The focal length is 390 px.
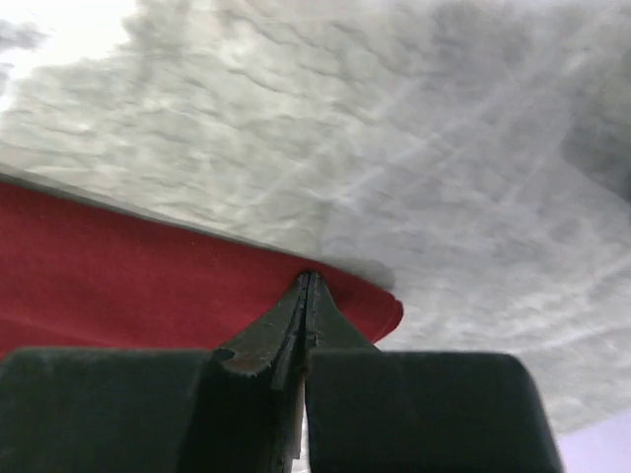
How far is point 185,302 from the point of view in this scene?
0.14 m

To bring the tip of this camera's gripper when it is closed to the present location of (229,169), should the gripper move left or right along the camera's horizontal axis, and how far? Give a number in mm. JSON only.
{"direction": "left", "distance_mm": 23}

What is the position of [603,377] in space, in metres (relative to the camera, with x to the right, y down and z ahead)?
(0.176, 0.090, 0.240)

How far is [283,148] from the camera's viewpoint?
0.367 feet

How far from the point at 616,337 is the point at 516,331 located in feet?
0.21

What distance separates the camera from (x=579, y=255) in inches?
6.17

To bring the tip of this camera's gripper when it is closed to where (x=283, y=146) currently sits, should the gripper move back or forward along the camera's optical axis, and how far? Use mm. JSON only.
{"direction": "back", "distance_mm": 38}

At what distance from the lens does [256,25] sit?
0.09 meters

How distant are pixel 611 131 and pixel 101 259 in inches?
6.55

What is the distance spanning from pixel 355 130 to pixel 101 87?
2.62 inches

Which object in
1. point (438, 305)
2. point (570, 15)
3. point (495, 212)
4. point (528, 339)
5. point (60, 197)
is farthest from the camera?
point (528, 339)

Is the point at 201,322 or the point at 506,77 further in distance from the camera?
the point at 201,322

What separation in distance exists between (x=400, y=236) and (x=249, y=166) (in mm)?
60

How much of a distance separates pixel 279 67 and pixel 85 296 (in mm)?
102

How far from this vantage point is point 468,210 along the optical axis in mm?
135

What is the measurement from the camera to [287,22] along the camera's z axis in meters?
0.09

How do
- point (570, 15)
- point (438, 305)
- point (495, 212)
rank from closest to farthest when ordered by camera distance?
point (570, 15) < point (495, 212) < point (438, 305)

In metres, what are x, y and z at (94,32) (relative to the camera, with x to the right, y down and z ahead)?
(-0.052, -0.046, 0.087)

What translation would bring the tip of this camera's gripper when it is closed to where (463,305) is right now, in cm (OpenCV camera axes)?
(6.8, 1.4, 2.4)

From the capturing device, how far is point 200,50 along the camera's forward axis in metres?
0.09

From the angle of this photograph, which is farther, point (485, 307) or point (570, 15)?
point (485, 307)

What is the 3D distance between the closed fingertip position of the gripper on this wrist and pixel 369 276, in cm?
2.4

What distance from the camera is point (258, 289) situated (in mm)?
145

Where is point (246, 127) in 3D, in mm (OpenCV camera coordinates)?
(-21, -29, 107)

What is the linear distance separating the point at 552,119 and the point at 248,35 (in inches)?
3.50

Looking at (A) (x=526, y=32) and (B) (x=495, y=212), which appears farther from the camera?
(B) (x=495, y=212)

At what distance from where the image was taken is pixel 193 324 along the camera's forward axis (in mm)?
152
